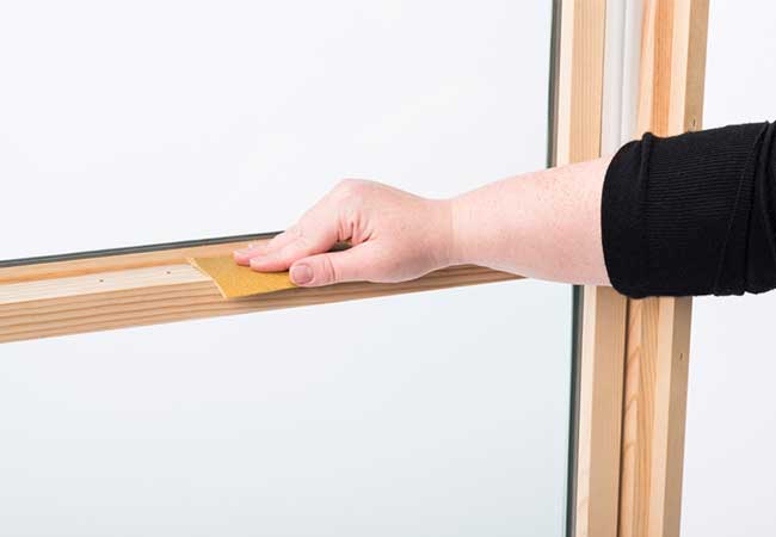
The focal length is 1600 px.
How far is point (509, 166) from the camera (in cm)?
136.1
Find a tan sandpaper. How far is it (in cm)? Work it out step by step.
Pixel: (240, 277)
Edge pixels: (189, 261), (294, 286)
Apparent size = sqrt((294 - 189)^2 + (286 - 261)^2) = 108 px
True size: about 8.0 cm
Depth = focal length * true size / apparent size = 1600 * 8.0 / 108 = 118.5 cm
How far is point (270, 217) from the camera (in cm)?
130.2
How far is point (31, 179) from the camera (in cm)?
121.4
